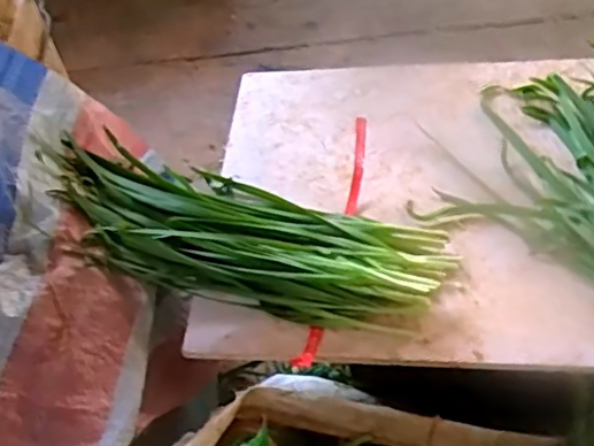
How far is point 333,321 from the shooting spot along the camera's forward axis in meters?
0.665

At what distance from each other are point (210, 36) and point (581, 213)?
1013 mm

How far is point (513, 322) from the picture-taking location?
2.115 ft

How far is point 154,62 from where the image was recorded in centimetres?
145.2

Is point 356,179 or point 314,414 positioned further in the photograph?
point 356,179

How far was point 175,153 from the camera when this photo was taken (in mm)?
1274

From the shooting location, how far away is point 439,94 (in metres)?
0.844

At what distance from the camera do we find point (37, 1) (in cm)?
114.2

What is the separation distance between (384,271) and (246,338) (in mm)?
151

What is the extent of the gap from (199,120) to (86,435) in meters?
0.821

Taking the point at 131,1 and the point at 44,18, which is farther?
the point at 131,1

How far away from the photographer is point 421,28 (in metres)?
1.469

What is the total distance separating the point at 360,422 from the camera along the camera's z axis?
0.647 meters

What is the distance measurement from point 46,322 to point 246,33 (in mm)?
977

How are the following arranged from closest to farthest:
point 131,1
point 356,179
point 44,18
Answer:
1. point 356,179
2. point 44,18
3. point 131,1

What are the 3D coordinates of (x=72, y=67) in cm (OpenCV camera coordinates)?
(-48.2, -33.5, 146.9)

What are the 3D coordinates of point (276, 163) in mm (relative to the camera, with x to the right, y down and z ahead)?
(-25, -70, 813)

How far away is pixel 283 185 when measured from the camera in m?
0.781

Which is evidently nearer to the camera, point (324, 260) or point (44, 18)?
point (324, 260)

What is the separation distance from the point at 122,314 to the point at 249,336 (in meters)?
0.127

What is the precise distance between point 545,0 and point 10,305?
1.231 m

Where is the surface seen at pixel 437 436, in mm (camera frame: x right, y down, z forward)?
(130, 198, 636)

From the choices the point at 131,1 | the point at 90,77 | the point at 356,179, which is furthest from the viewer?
the point at 131,1
